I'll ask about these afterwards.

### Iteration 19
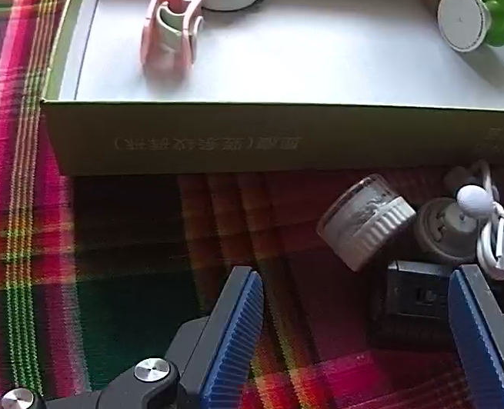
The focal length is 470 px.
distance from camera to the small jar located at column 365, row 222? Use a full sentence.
The estimated depth of the small jar located at column 365, row 222 from the camera is 13.2 centimetres.
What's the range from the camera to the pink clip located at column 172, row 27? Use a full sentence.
From the viewpoint of this photo, the pink clip located at column 172, row 27 is 18.3 centimetres away.

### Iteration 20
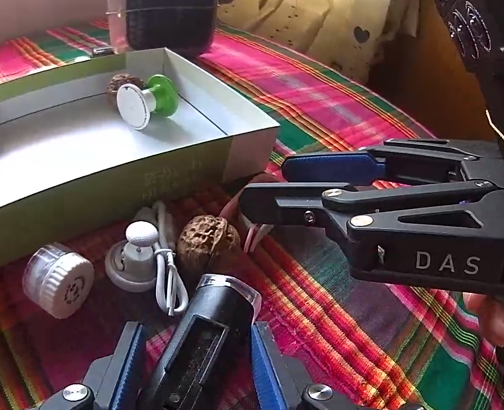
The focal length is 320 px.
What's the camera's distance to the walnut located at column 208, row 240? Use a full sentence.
The distance from the camera to the walnut located at column 208, row 240 is 13.1 centimetres.
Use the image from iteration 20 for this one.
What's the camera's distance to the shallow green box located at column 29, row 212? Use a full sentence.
Measured from the camera, the shallow green box located at column 29, row 212 is 10.9 centimetres away.
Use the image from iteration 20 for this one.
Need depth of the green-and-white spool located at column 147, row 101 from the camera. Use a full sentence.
The camera sees the green-and-white spool located at column 147, row 101 at a depth of 19.7 centimetres.
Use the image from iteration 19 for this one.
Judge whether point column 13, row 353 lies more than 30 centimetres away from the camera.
no
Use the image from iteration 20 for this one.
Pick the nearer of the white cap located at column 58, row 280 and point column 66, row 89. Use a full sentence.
Out of the white cap located at column 58, row 280 and point column 66, row 89, closest to the camera is the white cap located at column 58, row 280.
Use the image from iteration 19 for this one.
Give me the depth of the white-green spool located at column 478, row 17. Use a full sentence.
The camera sees the white-green spool located at column 478, row 17 at a depth of 19.4 centimetres.
